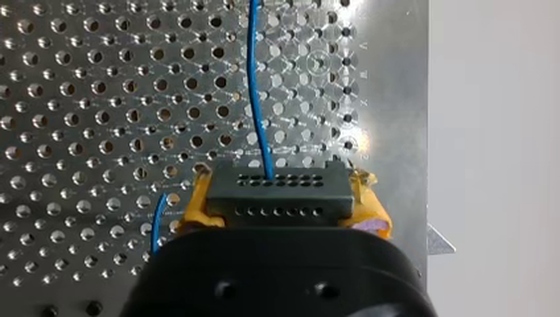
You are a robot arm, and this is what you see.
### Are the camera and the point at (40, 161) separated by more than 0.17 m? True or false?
true

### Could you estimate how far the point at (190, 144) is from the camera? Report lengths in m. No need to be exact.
0.30 m

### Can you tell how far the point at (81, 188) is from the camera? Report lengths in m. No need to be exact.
0.29 m

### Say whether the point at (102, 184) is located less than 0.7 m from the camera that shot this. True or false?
true

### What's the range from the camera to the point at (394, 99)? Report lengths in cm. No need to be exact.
31 cm

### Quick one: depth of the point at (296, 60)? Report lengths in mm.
295 mm

